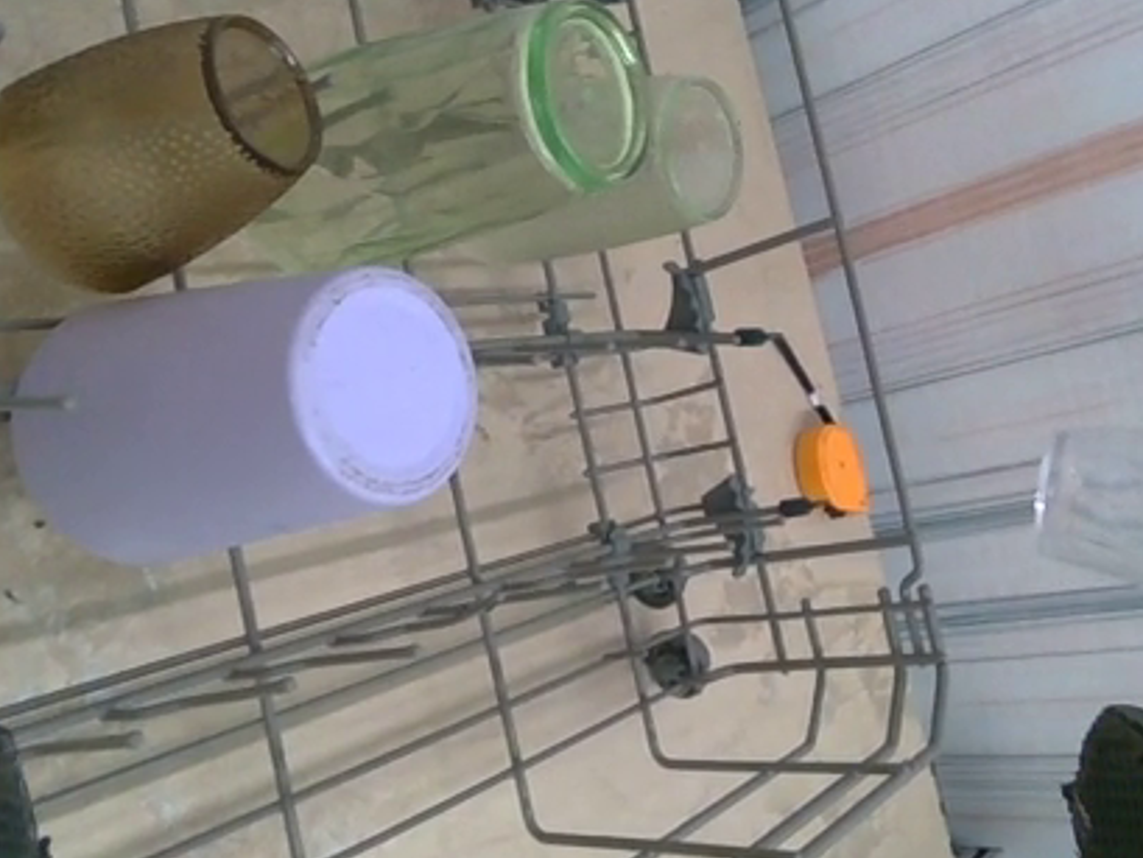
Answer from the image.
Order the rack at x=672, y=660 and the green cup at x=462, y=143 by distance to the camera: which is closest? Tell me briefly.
The green cup, by the look of it.
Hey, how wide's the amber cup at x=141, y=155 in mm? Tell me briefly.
Close to 66 mm.
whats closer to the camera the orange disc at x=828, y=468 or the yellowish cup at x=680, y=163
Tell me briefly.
Going with the yellowish cup.
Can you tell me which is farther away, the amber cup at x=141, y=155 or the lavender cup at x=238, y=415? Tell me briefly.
the amber cup
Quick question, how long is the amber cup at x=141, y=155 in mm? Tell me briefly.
Around 100 mm long.
